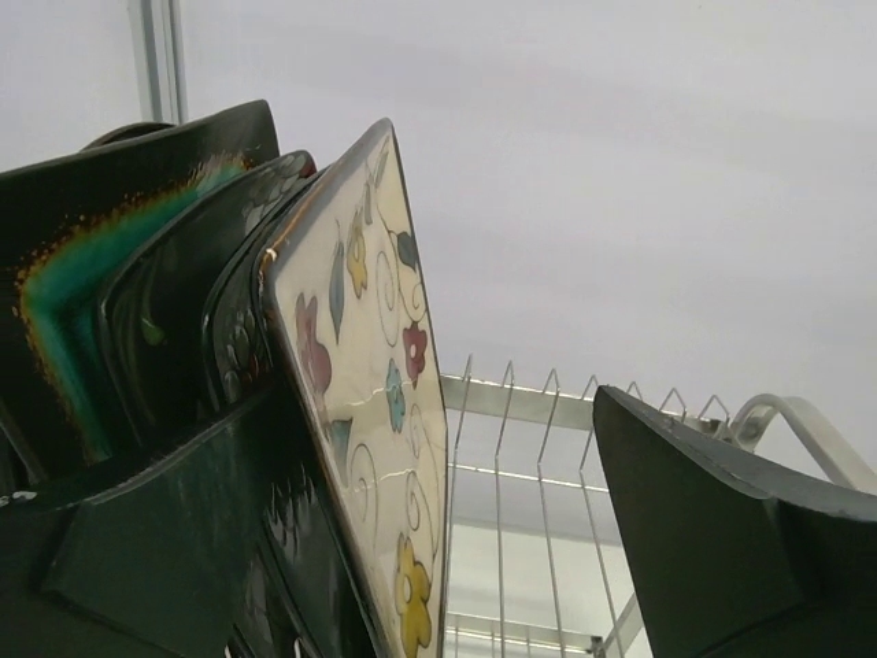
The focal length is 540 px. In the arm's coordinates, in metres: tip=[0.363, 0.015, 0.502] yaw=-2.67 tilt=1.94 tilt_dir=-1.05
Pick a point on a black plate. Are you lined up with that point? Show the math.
Black plate: pixel (80, 211)
Where the gripper would land if lowered straight down: (400, 614)
Gap right in the image ≈ -0.108 m
Gap up in the image ≈ 0.030 m
Image right, in the arm's axes = (cos(yaw), sin(yaw)) = (cos(-2.67), sin(-2.67)) = (-0.891, -0.454)
Image up, in the arm's axes = (-sin(yaw), cos(yaw)) = (0.454, -0.891)
Move = gap right * image right + gap up * image up = -0.108 * (-0.891, -0.454) + 0.030 * (0.454, -0.891) = (0.110, 0.022) m
New position = tip + move = (0.363, 0.015) + (0.110, 0.022) = (0.473, 0.037) m
Distance to move = sqrt(0.110^2 + 0.022^2) = 0.112 m
Lined up (within 0.02 m)? 0.112 >= 0.02, so no
